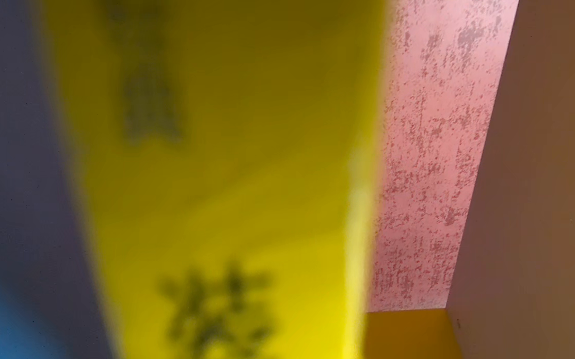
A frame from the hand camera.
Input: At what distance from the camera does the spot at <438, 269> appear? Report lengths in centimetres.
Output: 66.5 centimetres
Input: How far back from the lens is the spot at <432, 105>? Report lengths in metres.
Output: 0.432 metres
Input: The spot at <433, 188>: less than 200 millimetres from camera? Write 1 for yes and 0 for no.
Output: 0
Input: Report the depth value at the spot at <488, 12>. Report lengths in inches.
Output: 14.3 inches
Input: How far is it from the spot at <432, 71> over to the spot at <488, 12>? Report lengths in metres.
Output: 0.070 metres
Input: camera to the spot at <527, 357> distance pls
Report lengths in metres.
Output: 0.256 metres
